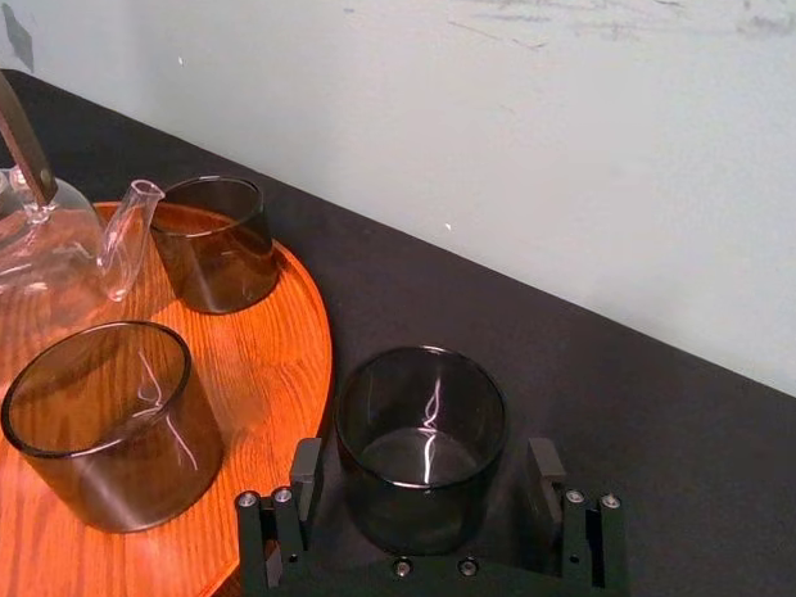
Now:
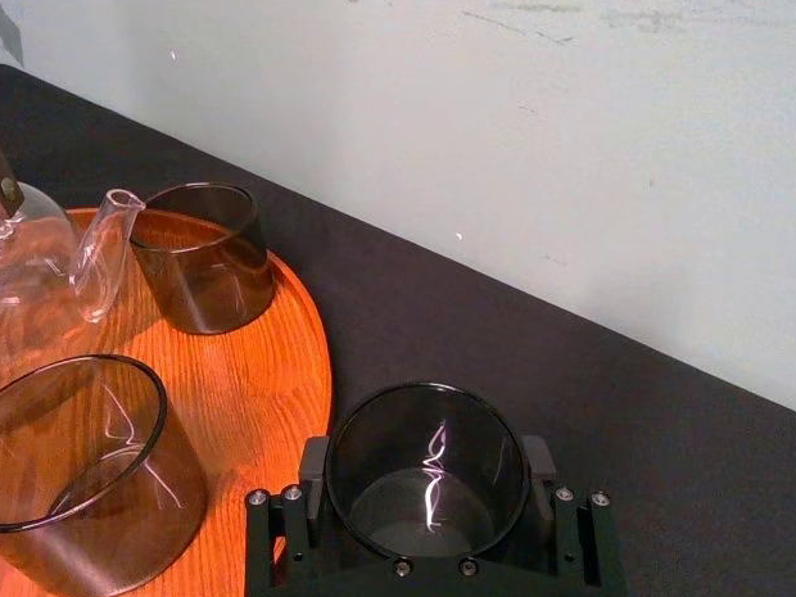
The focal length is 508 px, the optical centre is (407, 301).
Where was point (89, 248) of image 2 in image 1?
[113, 233]
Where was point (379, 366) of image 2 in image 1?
[375, 341]
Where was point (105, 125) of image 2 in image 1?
[114, 126]
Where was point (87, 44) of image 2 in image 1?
[97, 50]
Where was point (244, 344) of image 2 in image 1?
[252, 322]
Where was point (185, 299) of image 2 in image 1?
[198, 282]
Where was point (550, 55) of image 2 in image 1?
[525, 60]
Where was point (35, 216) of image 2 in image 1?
[66, 205]
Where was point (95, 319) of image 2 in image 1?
[118, 297]
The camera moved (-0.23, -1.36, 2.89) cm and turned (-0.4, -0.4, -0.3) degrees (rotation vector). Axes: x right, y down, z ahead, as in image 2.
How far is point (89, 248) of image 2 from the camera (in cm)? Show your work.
In image 1: (113, 233)
Lens distortion: small
Without the rotation = (113, 233) rotated by (0.4, 0.4, 0.3) degrees = (118, 228)
Parallax in x = 118 - 89 = 29 px
Pixels from centre = 118 - 407 = -289 px
Depth = (focal length × move right - pixels from centre × move ahead) / parallax = (508 × (-0.23) - (-289) × 2.89) / 29 = (-116.84 - (-835.21)) / 29 = 718.37 / 29 = 24.8 cm
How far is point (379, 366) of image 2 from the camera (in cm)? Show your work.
In image 1: (375, 341)
Lens distortion: small
Without the rotation = (375, 341) rotated by (0.4, 0.4, 0.3) degrees = (378, 337)
Parallax in y = 337 - 366 = -29 px
Pixels from centre = 337 - 301 = 36 px
Depth = (focal length × move down - pixels from centre × move ahead) / parallax = (508 × (-1.36) - 36 × 2.89) / (-29) = (-690.88 - 104.04) / (-29) = -794.92 / (-29) = 27.4 cm
